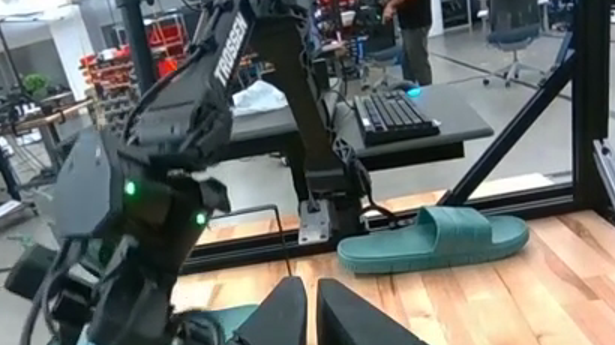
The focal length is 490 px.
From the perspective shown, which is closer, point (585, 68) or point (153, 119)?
point (153, 119)

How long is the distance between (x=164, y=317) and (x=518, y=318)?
0.43 meters

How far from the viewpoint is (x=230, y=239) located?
997 mm

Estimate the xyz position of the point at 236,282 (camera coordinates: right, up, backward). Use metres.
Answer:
(-0.128, -0.196, -0.845)

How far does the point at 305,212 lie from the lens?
1.00 m

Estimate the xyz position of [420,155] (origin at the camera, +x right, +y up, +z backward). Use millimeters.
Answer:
(280, 41, -1254)

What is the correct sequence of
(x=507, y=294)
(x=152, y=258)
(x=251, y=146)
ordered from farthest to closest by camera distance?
(x=251, y=146) → (x=507, y=294) → (x=152, y=258)

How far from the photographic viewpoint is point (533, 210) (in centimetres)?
84.5

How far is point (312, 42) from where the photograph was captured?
0.68 metres

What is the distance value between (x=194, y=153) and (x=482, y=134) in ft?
3.22

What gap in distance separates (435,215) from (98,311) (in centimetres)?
52.0

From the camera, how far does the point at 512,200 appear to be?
2.923ft

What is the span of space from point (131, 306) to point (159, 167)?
0.11 m

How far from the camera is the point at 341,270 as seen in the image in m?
0.80

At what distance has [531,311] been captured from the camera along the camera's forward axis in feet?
1.98

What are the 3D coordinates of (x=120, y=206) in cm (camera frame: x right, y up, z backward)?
(-13.3, -2.4, -33.3)

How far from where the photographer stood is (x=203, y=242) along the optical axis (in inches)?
40.06

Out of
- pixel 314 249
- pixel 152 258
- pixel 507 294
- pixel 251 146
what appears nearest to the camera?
pixel 152 258

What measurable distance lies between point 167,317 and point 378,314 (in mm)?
338

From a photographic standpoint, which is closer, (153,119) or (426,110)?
(153,119)

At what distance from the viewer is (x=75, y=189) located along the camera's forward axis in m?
0.34

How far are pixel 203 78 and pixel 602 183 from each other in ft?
2.30
